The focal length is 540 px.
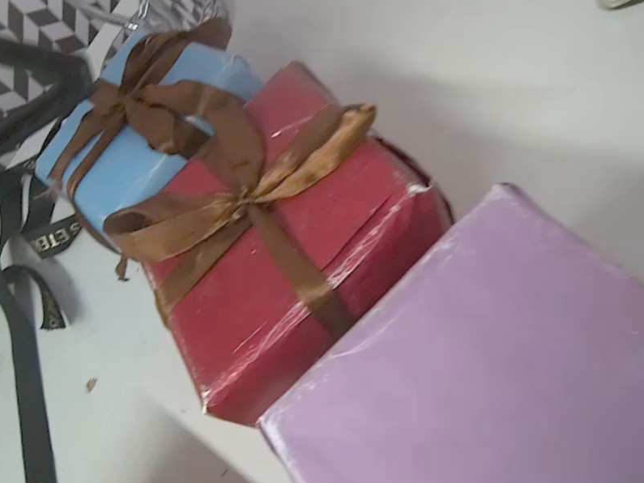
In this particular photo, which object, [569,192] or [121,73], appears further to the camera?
[121,73]

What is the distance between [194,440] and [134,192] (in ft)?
0.460

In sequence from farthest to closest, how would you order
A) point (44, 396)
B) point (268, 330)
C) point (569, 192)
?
1. point (44, 396)
2. point (569, 192)
3. point (268, 330)

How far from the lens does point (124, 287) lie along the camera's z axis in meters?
0.403

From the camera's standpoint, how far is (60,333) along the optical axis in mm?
413

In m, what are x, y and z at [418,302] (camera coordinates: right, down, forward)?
(0.035, 0.021, 0.204)

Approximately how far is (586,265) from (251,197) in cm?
14.4

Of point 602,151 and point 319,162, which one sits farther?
point 602,151

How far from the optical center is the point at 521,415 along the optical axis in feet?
0.565

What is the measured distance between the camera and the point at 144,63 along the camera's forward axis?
0.378 metres

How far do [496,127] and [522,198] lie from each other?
5.15 inches

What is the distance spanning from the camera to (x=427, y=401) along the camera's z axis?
18.7 cm

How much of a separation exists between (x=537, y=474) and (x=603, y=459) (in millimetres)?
18

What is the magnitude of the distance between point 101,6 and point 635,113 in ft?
2.042

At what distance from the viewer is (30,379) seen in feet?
1.325

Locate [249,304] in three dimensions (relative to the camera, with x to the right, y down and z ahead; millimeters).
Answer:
(-32, 26, 241)

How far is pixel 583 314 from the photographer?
0.179 metres

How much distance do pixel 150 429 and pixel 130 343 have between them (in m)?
0.066

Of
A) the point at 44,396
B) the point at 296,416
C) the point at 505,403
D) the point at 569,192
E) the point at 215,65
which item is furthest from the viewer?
the point at 44,396

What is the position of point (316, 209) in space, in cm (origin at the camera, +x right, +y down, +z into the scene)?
(-0.3, -1.3, 25.1)

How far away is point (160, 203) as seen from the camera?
11.05 inches

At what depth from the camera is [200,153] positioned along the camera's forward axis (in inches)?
11.76

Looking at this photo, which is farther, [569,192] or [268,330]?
[569,192]
